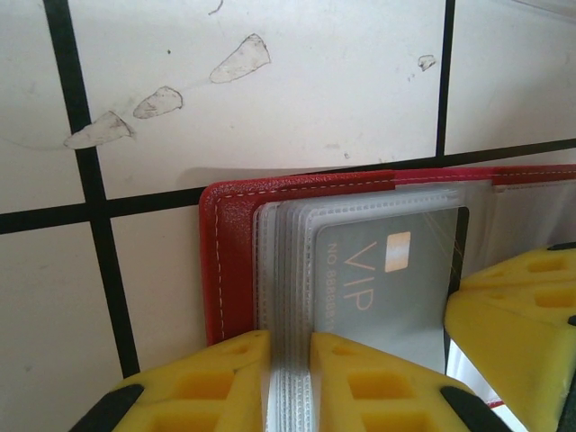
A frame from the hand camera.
**Question:** How far off is the surface at (257, 96) from whoever took this picture?
**Answer:** 3.3 inches.

**Question:** Along the viewing direction, how far away is the surface at (433, 276)?
**Answer:** 4.5 inches.

**Question:** closer to camera: the surface at (183, 326) or the surface at (446, 211)?
**Answer:** The surface at (183, 326).

**Question:** depth check: the surface at (455, 358) beyond the surface at (241, 339)? True or false?
**Answer:** True.

**Question:** Find the depth of the surface at (31, 307).
**Answer:** 2.9 inches.

**Question:** Give me the direct distance from the surface at (31, 307) to the surface at (183, 326).
**Answer:** 1.3 inches.

